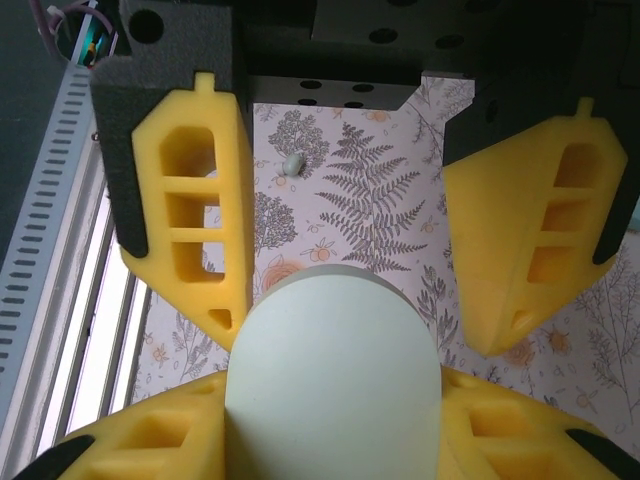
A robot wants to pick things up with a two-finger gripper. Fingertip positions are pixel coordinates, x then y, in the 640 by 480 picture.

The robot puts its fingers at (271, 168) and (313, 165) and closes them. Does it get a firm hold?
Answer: Yes

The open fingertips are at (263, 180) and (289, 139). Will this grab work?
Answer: No

